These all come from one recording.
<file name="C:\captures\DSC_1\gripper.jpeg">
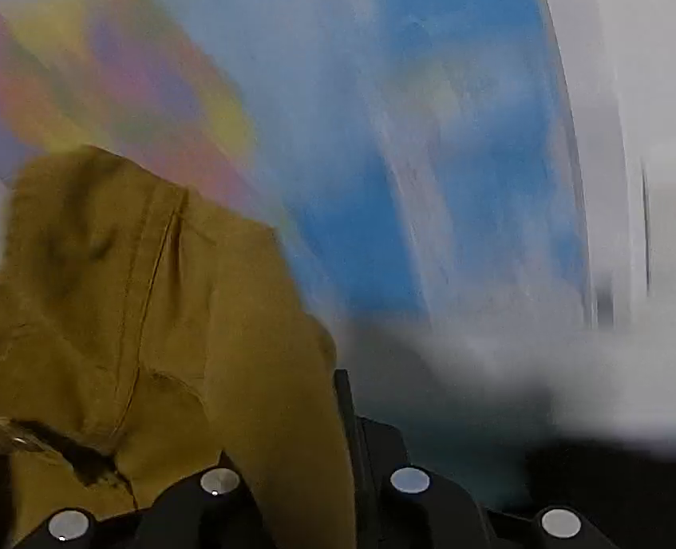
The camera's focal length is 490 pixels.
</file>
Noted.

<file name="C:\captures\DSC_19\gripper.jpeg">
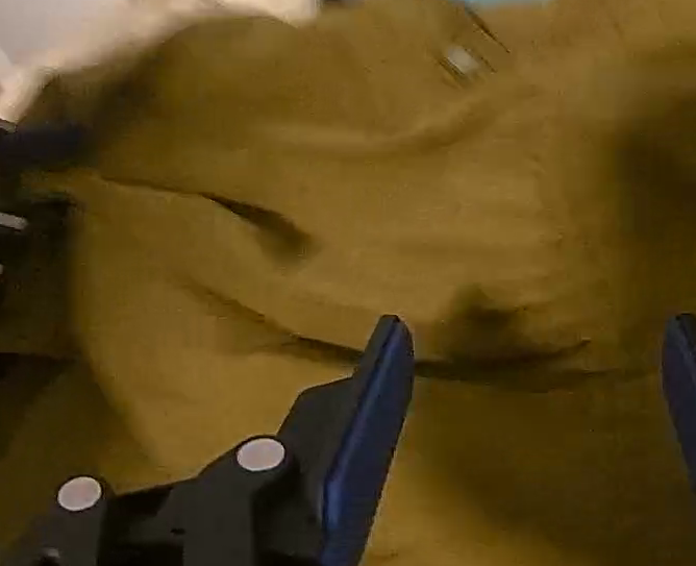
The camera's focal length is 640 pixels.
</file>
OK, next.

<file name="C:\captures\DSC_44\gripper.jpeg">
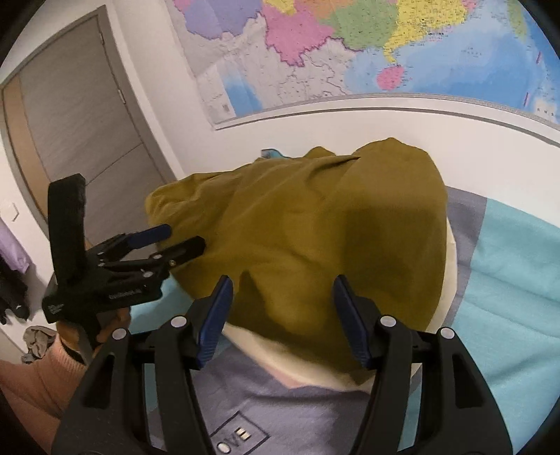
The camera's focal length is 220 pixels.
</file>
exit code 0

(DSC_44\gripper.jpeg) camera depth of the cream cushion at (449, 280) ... 13.2cm
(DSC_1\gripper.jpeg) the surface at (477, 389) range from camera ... 44.4cm
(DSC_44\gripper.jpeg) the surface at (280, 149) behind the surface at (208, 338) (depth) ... 34.2cm
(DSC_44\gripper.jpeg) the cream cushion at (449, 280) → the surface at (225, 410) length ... 23.2cm
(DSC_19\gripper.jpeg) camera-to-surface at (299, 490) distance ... 8.2cm
